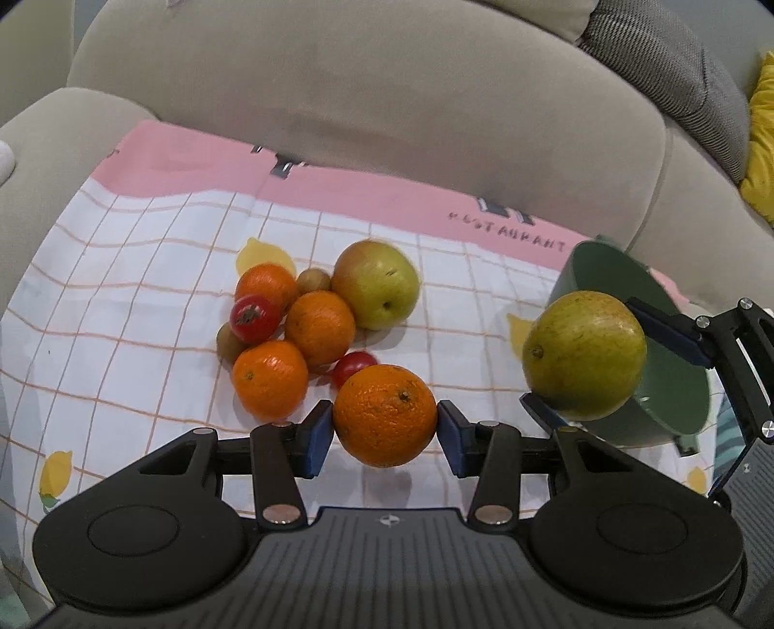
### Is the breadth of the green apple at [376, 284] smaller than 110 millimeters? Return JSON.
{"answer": true}

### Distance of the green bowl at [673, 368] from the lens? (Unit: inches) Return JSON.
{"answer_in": 10.3}

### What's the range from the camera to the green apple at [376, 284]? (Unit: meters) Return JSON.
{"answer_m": 0.228}

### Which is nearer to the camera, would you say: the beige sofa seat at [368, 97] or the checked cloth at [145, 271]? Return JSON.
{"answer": "checked cloth"}

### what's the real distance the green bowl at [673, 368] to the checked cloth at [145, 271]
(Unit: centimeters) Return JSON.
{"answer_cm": 47.0}

